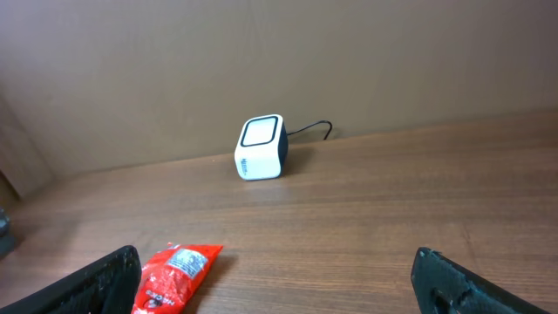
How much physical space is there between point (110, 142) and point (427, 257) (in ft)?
2.943

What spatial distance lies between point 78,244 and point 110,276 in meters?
0.547

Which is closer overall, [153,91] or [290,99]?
[290,99]

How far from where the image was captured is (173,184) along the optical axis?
638 millimetres

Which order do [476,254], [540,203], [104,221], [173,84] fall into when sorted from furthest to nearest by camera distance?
[173,84], [104,221], [540,203], [476,254]

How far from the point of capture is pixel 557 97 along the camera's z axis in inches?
19.33

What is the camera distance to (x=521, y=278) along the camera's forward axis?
0.252m

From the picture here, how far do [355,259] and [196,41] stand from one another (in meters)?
0.531

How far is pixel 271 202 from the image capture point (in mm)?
467

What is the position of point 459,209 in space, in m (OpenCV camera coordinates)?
(0.225, 0.065, 0.343)

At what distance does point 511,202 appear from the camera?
332 mm

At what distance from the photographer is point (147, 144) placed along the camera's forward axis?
77.9 centimetres

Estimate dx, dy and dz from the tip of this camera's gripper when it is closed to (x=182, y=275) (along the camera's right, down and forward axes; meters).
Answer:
(-0.107, 0.101, 0.227)

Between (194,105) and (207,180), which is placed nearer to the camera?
(207,180)

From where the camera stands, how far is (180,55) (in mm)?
629

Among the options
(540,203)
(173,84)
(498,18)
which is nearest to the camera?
(540,203)

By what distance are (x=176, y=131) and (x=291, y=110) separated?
31.3 centimetres

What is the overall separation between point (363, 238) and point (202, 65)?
495 millimetres

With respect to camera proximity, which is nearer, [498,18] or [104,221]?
[498,18]

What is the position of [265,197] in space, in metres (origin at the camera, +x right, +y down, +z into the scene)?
(-0.019, 0.071, 0.486)

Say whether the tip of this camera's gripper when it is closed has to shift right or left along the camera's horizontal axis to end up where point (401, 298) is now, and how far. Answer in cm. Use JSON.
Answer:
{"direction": "right", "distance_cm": 11.8}

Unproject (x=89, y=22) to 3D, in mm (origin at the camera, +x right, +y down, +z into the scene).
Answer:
(-430, -309, 645)

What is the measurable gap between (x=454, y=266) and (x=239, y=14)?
585mm

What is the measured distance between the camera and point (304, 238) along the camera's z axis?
37.1cm

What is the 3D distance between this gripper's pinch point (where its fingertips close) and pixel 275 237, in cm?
30.2

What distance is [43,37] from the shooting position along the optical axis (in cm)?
69.4

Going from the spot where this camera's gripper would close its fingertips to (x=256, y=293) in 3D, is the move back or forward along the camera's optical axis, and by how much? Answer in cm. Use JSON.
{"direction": "forward", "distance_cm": 21.8}
